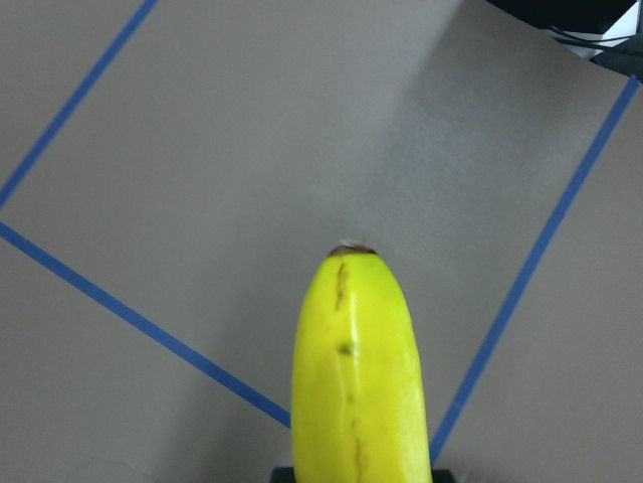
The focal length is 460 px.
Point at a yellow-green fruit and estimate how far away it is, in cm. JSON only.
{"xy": [358, 396], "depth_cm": 12.9}
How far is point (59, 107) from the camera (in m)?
0.427
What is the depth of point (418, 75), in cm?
42.7
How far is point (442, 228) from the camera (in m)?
0.400
